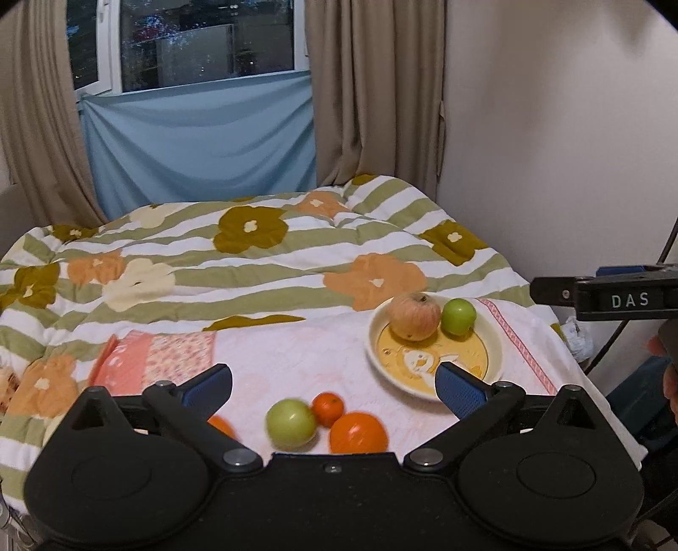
How much distance separates the camera from point (x=462, y=315)?
42.2 centimeters
If you stretched a string from point (x=265, y=162) straight to point (x=368, y=113), how long would it be?
56.4 centimeters
Of point (x=576, y=409) and point (x=265, y=162), which is a longer way from the camera?
Point (x=265, y=162)
